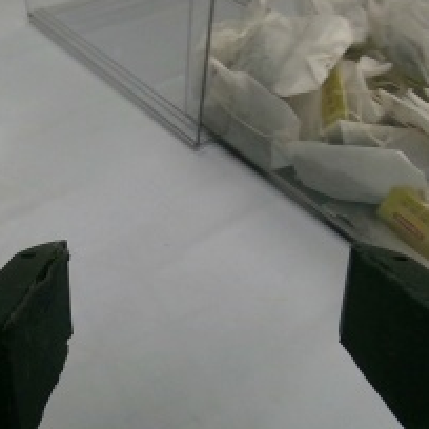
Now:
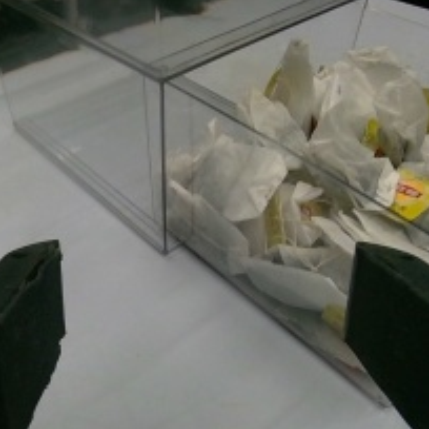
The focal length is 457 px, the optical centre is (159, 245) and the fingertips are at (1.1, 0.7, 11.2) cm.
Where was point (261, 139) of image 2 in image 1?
[320, 12]
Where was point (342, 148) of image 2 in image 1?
[418, 16]
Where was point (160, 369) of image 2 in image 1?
[190, 260]
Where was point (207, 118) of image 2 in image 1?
out of view
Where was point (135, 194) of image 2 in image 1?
[166, 89]
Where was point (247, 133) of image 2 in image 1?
[303, 5]
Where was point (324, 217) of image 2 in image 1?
[393, 94]
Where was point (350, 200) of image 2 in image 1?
[422, 77]
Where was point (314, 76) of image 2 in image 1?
out of view
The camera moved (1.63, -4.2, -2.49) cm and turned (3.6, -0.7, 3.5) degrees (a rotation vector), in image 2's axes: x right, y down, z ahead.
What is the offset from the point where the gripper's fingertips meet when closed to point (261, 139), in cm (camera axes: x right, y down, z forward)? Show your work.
In image 1: (320, 12)
Lens distortion: small
Corrected for the turn = (320, 12) rotated by (-3.6, 0.7, -3.5) degrees = (308, 37)
Shift in y = 37 - 139 = -102 px
Pixels from centre = 37 - 245 = -208 px
Depth = (focal length * move down - pixels from centre * move ahead) / shift = (457 * (-4.2) - (-208) * (-2.49)) / (-102) = (-1919.4 - 517.92) / (-102) = -2437.32 / (-102) = 23.9 cm
Right of the camera = (x - centre x) * depth / focal length = (261 - 159) * 23.9 / 457 = 5.3 cm
Down from the camera = (y - centre y) * depth / focal length = (139 - 245) * 23.9 / 457 = -5.5 cm
From the fingertips = (right, down, depth) - fingertips = (5.3, -5.5, 23.9) - (1.1, 0.7, 11.2) = (4.2, -6.2, 12.7) cm
Between the fingers? no
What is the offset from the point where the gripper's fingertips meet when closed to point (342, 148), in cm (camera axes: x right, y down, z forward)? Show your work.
In image 1: (418, 16)
Lens distortion: small
Corrected for the turn = (418, 16) rotated by (-3.6, 0.7, -3.5) degrees = (404, 34)
Shift in y = 34 - 148 = -114 px
Pixels from centre = 34 - 245 = -211 px
Depth = (focal length * move down - pixels from centre * move ahead) / shift = (457 * (-4.2) - (-211) * (-2.49)) / (-114) = (-1919.4 - 525.39) / (-114) = -2444.79 / (-114) = 21.4 cm
Right of the camera = (x - centre x) * depth / focal length = (342 - 159) * 21.4 / 457 = 8.6 cm
Down from the camera = (y - centre y) * depth / focal length = (148 - 245) * 21.4 / 457 = -4.5 cm
From the fingertips = (right, down, depth) - fingertips = (8.6, -4.5, 21.4) - (1.1, 0.7, 11.2) = (7.5, -5.2, 10.2) cm
Between the fingers? no
